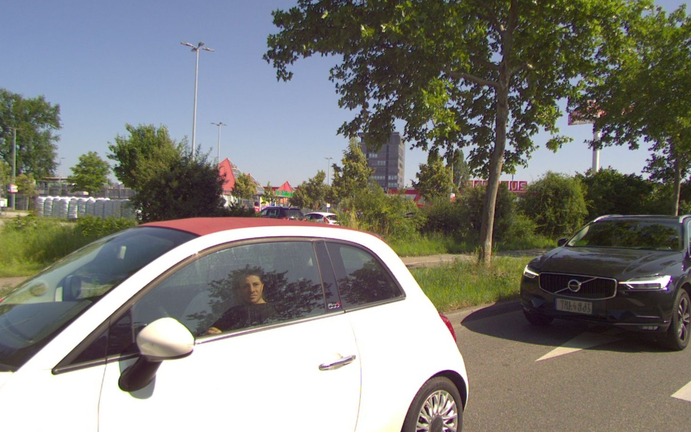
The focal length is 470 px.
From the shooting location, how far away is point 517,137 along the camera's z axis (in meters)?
13.4

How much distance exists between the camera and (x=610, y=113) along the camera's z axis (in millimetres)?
20180

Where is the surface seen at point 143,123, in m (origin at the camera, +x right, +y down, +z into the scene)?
(-14.85, -6.52, 33.65)

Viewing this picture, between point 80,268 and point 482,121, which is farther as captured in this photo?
point 482,121

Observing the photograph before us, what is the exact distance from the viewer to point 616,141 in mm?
22814

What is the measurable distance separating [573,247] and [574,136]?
269 inches

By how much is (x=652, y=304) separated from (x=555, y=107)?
24.0 feet

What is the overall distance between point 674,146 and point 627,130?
195cm

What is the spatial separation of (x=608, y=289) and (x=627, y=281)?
0.36 metres

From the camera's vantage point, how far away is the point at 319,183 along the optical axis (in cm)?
4852

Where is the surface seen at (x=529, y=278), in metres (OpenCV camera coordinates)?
(2.49, 0.82, 6.50)

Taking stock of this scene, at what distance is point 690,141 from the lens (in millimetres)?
22674

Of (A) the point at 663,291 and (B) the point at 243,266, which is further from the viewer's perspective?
(A) the point at 663,291

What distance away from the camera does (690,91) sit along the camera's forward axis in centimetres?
2057

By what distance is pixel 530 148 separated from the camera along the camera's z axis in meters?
12.8

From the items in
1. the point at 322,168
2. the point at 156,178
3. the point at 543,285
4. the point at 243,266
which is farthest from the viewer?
the point at 322,168

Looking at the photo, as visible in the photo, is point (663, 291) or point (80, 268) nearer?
point (80, 268)

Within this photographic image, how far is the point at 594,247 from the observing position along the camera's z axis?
22.6 ft

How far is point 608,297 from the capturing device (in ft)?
19.0

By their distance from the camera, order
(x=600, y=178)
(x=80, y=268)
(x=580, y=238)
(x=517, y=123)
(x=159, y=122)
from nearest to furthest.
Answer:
(x=80, y=268), (x=580, y=238), (x=517, y=123), (x=159, y=122), (x=600, y=178)

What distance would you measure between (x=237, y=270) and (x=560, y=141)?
12053 millimetres

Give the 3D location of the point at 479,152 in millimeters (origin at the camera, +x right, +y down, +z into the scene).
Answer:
(3752, -1722, 13395)

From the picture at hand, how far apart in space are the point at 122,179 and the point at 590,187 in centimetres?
3235
